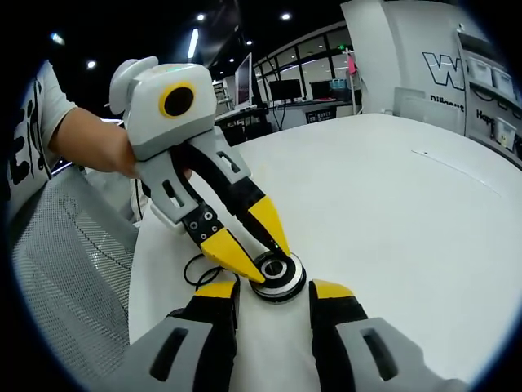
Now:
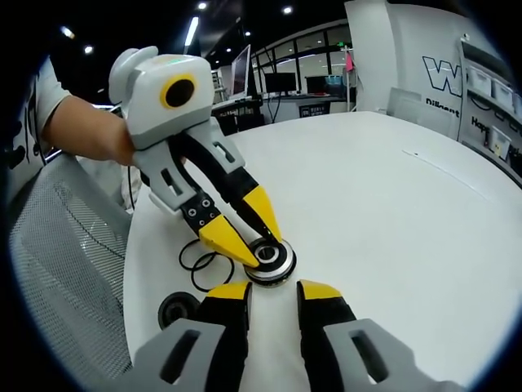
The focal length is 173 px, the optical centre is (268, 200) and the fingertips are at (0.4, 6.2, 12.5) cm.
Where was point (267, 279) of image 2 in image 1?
[275, 296]
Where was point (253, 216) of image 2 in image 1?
[259, 229]
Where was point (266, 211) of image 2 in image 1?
[273, 222]
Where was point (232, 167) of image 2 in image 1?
[237, 178]
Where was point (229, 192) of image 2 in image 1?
[234, 203]
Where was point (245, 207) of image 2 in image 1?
[250, 219]
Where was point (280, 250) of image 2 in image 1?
[288, 264]
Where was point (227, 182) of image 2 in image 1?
[232, 193]
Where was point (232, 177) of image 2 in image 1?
[236, 188]
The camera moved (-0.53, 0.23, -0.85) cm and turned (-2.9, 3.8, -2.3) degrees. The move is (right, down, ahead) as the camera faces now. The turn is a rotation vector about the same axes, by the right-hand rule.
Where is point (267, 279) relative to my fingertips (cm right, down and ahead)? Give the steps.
Match in image 1: (275, 296)
Lens distortion: too large to triangulate
Depth by eye ≈ 11.8 cm
Right of the camera ≈ 0.0 cm
Down from the camera ≈ 5.8 cm
Offset = (right, down, depth) - fingertips = (0.0, 5.8, 11.8) - (0.4, 6.2, 12.5) = (-0.4, -0.4, -0.7) cm
Between the fingers? yes
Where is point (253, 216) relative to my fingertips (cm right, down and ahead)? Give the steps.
Match in image 1: (259, 229)
Lens distortion: small
Corrected for the turn = (259, 229) rotated by (2.9, -3.8, 2.3) degrees = (247, 220)
Parallax in x = 247 - 253 = -6 px, too small to triangulate
Depth by eye ≈ 13.6 cm
Right of the camera = (x - centre x) * depth / focal length = (253 - 268) * 13.6 / 173 = -1.2 cm
Down from the camera = (y - centre y) * depth / focal length = (216 - 200) * 13.6 / 173 = 1.3 cm
Offset = (right, down, depth) - fingertips = (-1.2, 1.3, 13.6) - (0.4, 6.2, 12.5) = (-1.6, -4.9, 1.1) cm
Between the fingers? no
